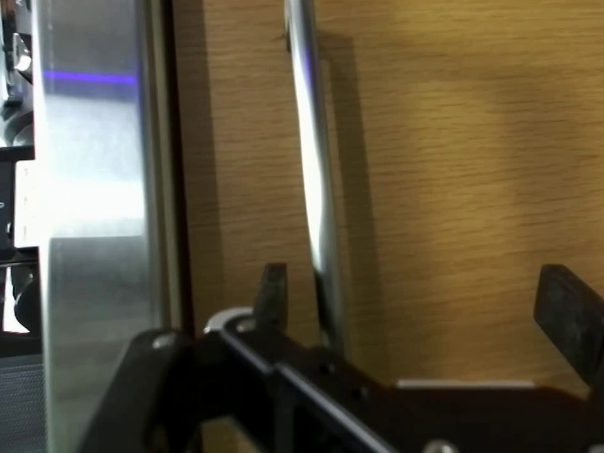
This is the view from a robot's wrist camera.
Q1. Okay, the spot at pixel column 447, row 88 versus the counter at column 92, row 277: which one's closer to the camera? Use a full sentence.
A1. Comparing the spot at pixel column 447, row 88 and the counter at column 92, row 277, the smaller distance from the camera belongs to the counter at column 92, row 277.

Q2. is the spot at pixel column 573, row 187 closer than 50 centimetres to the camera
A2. yes

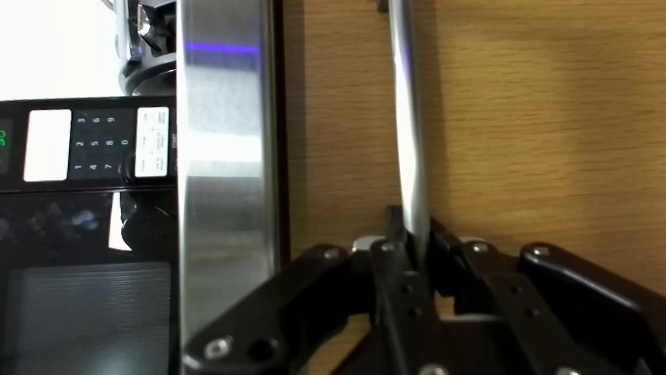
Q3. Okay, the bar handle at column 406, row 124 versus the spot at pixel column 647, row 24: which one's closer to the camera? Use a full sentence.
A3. Comparing the bar handle at column 406, row 124 and the spot at pixel column 647, row 24, the smaller distance from the camera belongs to the bar handle at column 406, row 124.

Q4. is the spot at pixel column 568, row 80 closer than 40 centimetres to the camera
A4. yes

